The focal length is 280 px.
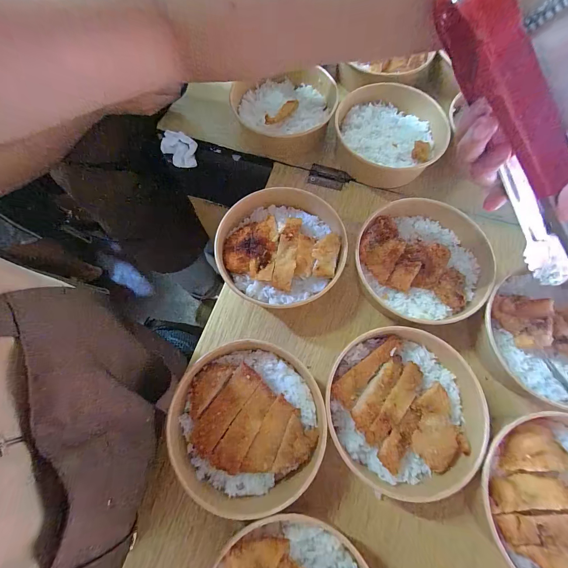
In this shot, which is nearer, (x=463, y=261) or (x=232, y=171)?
(x=463, y=261)

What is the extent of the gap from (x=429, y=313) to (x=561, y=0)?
240 mm

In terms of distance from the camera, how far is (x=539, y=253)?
267 mm

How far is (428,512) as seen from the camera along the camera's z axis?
0.263 meters

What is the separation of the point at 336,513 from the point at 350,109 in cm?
48.1

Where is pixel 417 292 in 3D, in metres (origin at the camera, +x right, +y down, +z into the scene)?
(0.151, 0.010, 0.310)

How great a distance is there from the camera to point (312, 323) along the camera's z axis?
1.071 ft

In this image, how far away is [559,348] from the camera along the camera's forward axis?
28.2 centimetres

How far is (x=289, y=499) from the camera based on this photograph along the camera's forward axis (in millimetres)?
232

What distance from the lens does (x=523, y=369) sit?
27.9cm

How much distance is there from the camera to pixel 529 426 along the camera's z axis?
0.255 m

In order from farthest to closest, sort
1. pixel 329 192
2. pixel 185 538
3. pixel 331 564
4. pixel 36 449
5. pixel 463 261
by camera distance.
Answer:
pixel 329 192, pixel 463 261, pixel 185 538, pixel 331 564, pixel 36 449

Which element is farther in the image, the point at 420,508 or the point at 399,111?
the point at 399,111

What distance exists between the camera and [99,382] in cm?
20.1

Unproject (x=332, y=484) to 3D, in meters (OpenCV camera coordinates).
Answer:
(0.048, 0.198, 0.272)

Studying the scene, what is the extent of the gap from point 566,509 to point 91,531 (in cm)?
36.8

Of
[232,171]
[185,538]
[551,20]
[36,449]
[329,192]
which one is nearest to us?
[551,20]

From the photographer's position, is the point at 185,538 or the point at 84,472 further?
the point at 185,538

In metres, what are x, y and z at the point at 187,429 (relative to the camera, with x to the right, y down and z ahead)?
(-0.094, 0.142, 0.268)

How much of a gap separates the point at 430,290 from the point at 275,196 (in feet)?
0.682

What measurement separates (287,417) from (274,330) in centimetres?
9.5

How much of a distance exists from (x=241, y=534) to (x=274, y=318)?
0.195m

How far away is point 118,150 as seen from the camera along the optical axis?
0.442m
